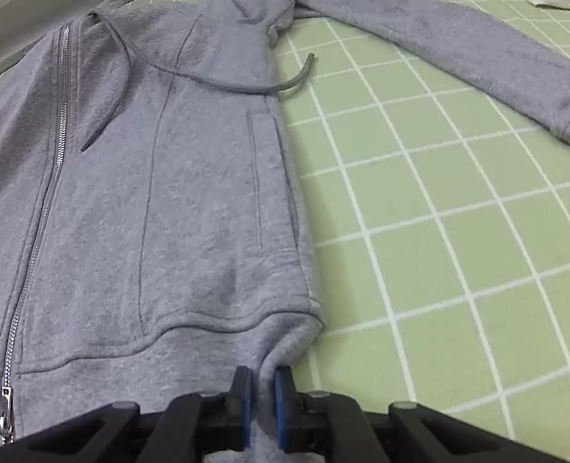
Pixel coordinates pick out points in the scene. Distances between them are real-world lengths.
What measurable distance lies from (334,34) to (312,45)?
0.026 metres

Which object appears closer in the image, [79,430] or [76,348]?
[79,430]

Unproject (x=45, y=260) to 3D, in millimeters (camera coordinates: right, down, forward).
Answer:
(-157, 15, 228)

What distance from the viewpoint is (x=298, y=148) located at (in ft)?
0.795

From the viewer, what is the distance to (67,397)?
0.513 feet

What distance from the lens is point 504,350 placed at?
15.2cm

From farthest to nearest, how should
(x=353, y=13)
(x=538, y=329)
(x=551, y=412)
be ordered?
(x=353, y=13), (x=538, y=329), (x=551, y=412)

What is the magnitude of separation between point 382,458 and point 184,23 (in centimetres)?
37.2

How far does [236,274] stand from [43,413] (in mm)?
120

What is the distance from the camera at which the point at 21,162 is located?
28.8 centimetres

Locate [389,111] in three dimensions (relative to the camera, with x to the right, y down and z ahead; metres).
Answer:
(0.067, -0.079, 0.246)

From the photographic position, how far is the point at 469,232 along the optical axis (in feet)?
0.613

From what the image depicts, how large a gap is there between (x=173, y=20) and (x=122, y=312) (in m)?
0.282

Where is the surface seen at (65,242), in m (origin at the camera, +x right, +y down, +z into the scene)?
(-0.143, 0.004, 0.233)

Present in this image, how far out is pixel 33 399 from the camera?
15.8 cm

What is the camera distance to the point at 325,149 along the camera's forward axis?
0.776 ft

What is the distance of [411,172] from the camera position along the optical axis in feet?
0.704

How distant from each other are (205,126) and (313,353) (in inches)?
6.63

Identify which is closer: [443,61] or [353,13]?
[443,61]

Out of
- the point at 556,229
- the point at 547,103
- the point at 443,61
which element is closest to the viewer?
the point at 556,229

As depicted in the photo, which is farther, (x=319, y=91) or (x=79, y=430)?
(x=319, y=91)

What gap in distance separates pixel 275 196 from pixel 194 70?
156 millimetres

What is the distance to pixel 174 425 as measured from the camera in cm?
7.4
